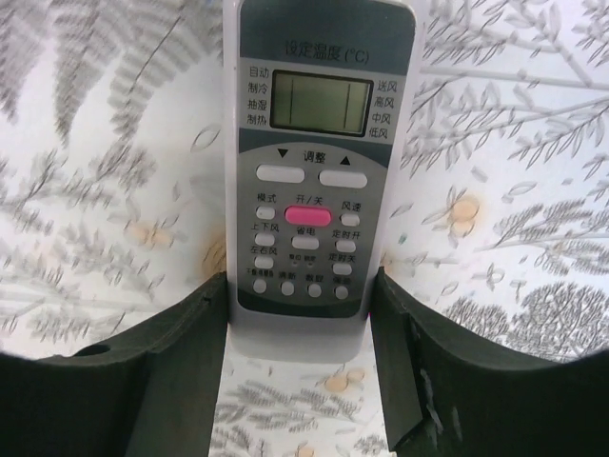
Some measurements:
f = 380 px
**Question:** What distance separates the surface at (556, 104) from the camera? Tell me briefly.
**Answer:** Somewhere near 5 in.

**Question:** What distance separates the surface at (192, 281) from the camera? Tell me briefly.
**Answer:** Somewhere near 6 in.

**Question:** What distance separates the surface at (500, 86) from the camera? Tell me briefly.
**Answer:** Somewhere near 5 in.

